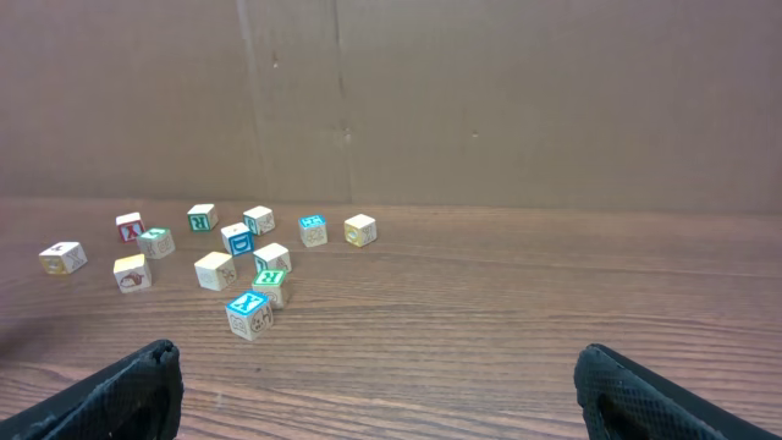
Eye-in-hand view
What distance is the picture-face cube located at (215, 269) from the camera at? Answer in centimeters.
43.3
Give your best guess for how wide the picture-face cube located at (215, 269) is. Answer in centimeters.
3.9
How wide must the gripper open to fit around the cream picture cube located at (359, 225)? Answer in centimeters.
4.0
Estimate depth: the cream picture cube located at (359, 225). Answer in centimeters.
51.4
